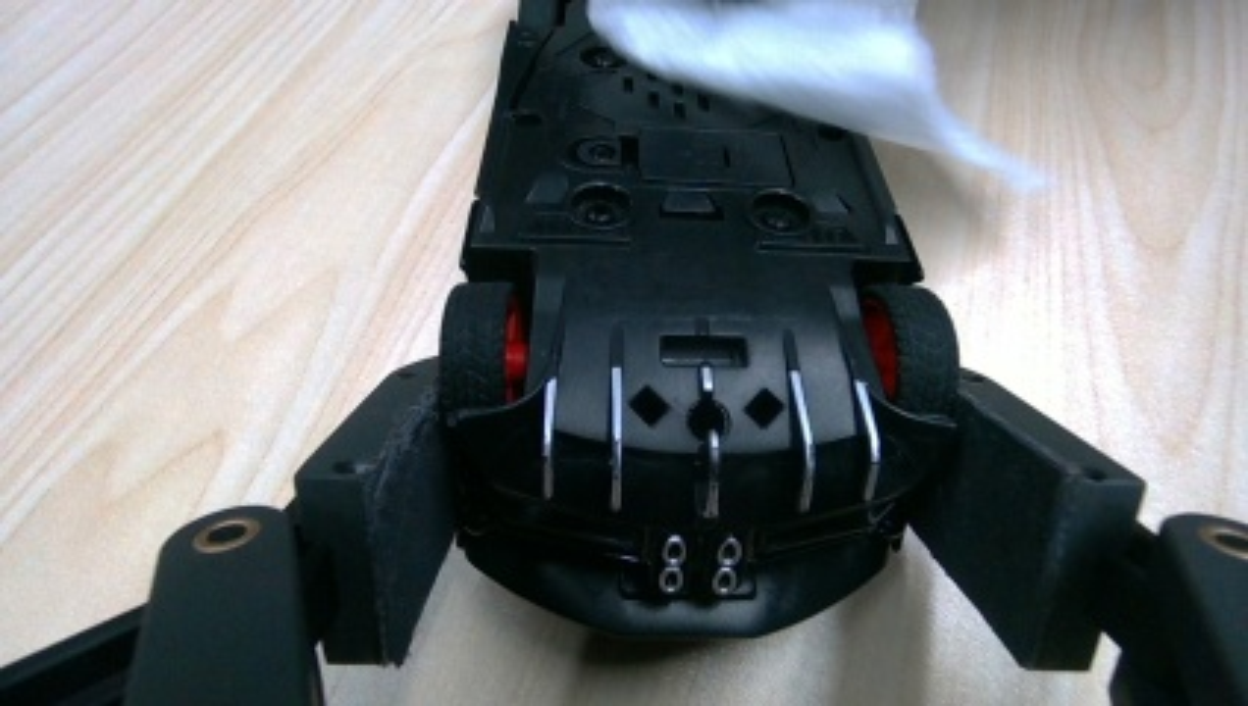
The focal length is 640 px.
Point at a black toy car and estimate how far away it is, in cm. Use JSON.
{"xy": [699, 386], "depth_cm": 7.1}
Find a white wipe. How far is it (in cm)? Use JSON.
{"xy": [825, 60], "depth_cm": 10.0}
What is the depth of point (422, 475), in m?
0.071
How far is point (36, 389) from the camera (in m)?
0.137
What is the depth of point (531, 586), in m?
0.080
